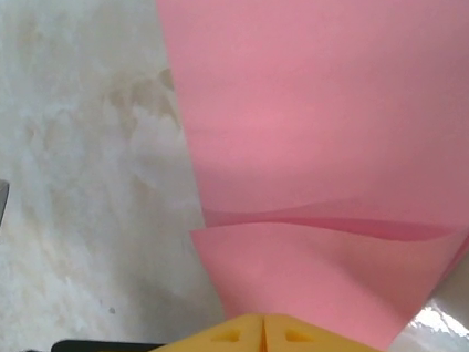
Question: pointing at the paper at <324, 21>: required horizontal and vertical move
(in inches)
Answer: 0.6 right, 2.3 up

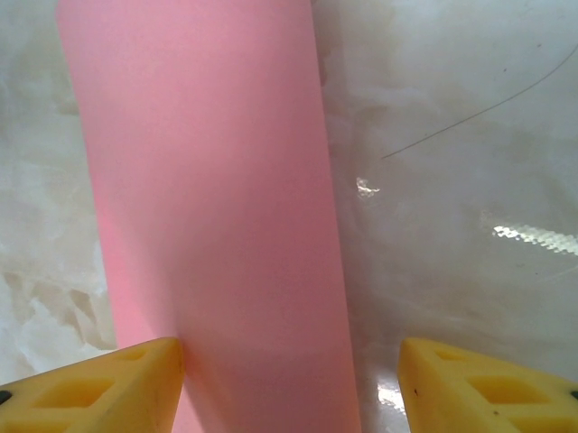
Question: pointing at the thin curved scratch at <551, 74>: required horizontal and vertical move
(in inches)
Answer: 2.3 right, 2.7 up

